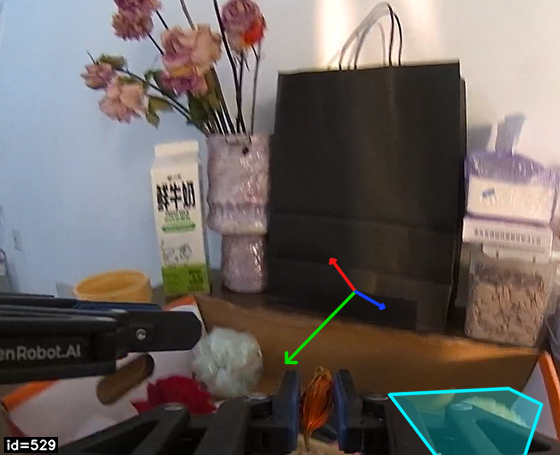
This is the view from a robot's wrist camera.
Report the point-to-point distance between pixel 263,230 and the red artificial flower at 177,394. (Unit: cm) around 34.4 centimetres
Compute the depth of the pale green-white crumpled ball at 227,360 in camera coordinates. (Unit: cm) around 30.6 centimetres
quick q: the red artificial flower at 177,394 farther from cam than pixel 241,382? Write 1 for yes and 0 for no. 0
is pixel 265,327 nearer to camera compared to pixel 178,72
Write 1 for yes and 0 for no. 1
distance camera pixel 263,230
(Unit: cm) around 56.1 centimetres
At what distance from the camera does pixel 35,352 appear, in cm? around 9.3 centimetres
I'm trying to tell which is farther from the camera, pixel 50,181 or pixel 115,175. pixel 50,181
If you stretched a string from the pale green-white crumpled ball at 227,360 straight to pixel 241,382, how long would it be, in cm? around 2.3 centimetres
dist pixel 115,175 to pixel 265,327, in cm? around 72.6 centimetres
